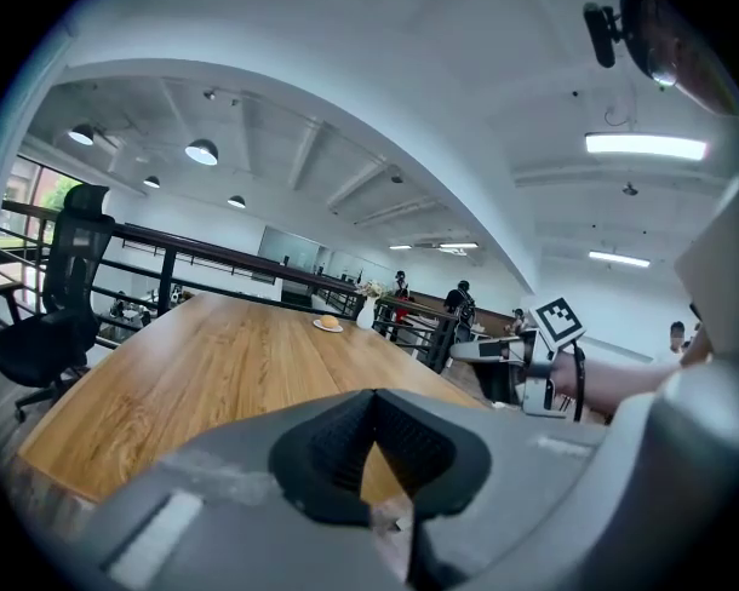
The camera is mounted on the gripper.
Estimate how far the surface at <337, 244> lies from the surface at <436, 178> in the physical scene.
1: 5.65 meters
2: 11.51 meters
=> 1
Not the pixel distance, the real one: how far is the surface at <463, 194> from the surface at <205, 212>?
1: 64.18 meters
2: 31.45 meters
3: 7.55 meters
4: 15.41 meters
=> 3
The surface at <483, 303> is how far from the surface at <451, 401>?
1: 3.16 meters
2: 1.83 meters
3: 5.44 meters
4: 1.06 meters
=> 3
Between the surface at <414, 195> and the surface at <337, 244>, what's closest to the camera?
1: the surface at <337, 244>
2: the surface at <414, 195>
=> 2
